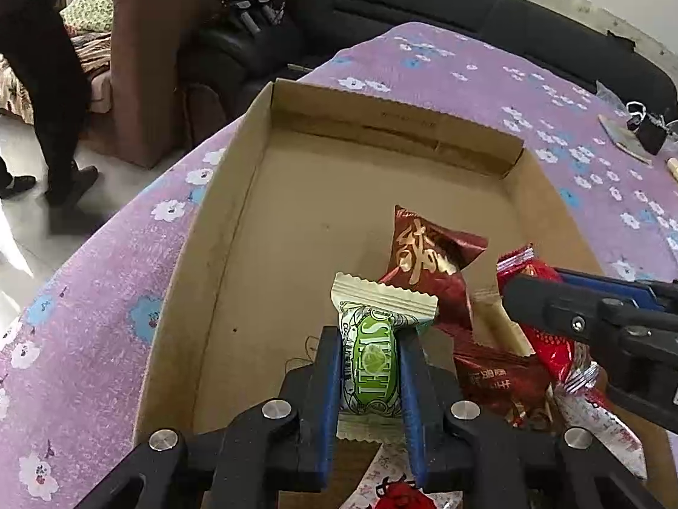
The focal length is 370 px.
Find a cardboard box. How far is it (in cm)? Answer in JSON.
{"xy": [312, 176], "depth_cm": 23.0}
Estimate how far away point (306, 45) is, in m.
1.385
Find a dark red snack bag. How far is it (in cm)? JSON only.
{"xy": [427, 258], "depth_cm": 15.6}
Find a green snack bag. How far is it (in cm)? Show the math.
Pixel: (373, 310)
Opposite edges: (352, 416), (388, 286)
Size in the image = sqrt((388 - 352)**2 + (416 - 286)**2) = 135 px
Real size ~ 4.4 cm
Distance = focal length * real size / size in the image = 370 * 4.4 / 135 = 12.1 cm
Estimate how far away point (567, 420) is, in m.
0.117
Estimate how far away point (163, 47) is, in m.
0.998
